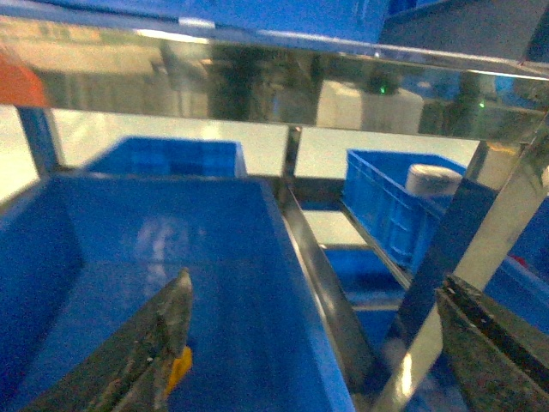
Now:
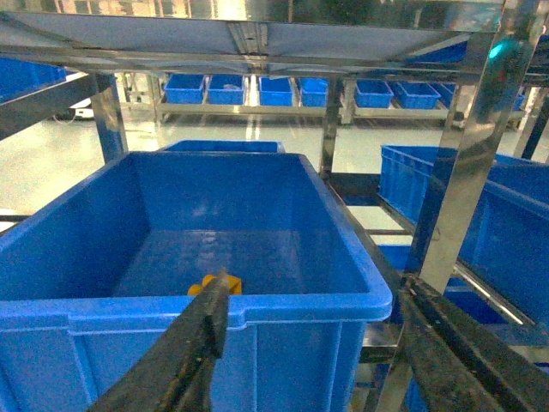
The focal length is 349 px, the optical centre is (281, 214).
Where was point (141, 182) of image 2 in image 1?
[72, 208]
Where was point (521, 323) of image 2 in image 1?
hidden
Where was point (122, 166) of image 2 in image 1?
[45, 195]
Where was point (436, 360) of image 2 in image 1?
on the gripper
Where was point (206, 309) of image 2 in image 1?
on the gripper
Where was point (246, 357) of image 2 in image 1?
out of view
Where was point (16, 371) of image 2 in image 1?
out of view
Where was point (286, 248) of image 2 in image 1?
[243, 286]
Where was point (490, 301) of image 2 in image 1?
hidden
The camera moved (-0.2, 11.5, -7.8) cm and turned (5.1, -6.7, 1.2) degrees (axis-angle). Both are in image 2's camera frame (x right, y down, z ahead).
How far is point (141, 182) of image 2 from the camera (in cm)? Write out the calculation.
In image 1: (72, 208)
Lens distortion: small
With the camera's turn undone = (72, 208) rotated by (-5.1, 6.7, -1.2) degrees = (124, 242)
Shift in y = 242 - 182 = 60 px
Pixels from centre = 242 - 214 = 28 px
Depth = (focal length * move down - pixels from centre * move ahead) / shift = (349 * 11.5 - 28 * (-7.8)) / 60 = (4013.5 - (-218.4)) / 60 = 4231.9 / 60 = 70.5 cm
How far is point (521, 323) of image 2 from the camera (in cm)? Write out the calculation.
In image 1: hidden, so can't triangulate
Estimated depth: about 54.8 cm
